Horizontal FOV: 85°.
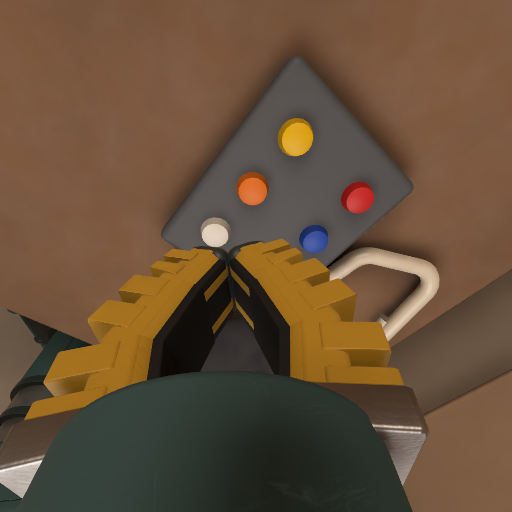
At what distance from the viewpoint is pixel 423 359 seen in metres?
0.93

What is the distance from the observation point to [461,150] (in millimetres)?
300

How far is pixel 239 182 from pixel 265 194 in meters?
0.03

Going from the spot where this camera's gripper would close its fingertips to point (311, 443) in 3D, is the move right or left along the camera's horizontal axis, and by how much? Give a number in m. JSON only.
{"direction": "right", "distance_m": 0.018}

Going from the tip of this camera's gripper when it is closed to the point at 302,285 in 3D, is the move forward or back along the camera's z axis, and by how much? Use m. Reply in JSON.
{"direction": "back", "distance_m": 0.029}

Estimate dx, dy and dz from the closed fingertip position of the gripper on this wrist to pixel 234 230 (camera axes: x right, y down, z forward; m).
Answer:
(-0.013, -0.041, 0.188)

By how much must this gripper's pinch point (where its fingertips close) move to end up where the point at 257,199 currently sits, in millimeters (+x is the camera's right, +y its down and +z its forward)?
(12, -69, 158)

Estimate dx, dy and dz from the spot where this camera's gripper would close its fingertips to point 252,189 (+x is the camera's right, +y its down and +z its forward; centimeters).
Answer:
(0.7, -7.7, 15.2)

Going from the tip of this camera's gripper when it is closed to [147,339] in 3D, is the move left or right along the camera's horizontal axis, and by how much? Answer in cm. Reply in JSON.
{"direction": "left", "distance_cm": 1.9}

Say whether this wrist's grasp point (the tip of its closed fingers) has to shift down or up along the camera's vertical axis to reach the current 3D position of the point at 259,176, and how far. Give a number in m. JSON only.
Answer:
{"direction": "up", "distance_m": 0.090}

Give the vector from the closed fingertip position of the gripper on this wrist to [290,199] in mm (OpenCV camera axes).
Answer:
(46, -72, 173)

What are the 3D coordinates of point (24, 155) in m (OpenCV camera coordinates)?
(-0.232, -0.101, 0.281)

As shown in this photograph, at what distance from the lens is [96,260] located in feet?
1.15

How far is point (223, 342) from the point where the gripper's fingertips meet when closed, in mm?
279

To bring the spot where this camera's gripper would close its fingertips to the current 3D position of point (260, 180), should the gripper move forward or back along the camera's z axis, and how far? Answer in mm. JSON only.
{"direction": "forward", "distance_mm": 150}

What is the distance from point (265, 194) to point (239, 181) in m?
0.03

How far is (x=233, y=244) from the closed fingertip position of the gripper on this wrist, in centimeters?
20.0

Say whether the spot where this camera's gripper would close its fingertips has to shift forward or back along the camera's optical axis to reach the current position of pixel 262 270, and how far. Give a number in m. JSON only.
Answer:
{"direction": "back", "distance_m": 0.020}

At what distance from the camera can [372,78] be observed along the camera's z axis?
0.26m

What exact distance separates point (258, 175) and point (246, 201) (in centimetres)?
2.7
